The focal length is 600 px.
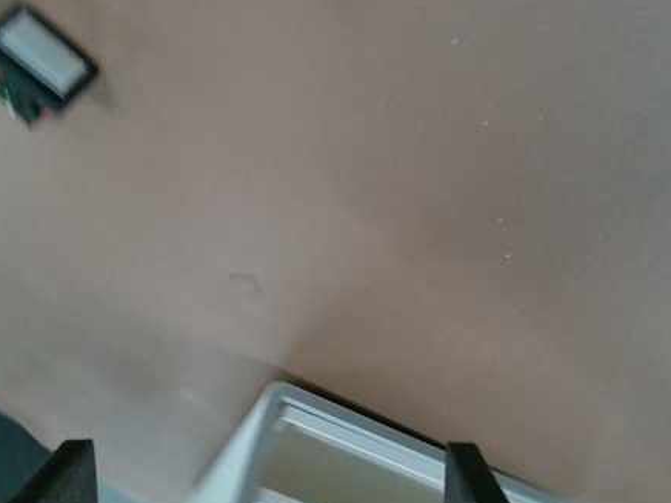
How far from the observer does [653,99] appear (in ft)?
0.822

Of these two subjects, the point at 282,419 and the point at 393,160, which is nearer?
the point at 393,160

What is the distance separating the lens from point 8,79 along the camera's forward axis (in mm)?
287

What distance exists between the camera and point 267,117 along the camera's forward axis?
304 millimetres

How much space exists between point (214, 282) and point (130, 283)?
7.6 centimetres

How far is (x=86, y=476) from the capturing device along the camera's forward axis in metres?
0.144

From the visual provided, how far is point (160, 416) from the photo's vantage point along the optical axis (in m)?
0.596

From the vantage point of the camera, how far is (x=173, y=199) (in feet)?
1.196

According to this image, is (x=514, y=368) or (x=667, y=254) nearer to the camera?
(x=667, y=254)

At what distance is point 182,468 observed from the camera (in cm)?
68.0

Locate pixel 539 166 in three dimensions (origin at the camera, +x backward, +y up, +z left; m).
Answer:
(-0.286, 0.040, -0.096)

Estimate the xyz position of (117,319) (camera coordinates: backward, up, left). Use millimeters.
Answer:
(-483, -56, 180)

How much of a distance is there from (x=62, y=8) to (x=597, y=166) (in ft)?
0.880

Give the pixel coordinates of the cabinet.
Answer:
(273, 482)

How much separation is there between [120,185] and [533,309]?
262 millimetres

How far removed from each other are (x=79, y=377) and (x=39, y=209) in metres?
0.238

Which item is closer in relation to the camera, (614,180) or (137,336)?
(614,180)

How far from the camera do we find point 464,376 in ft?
1.375
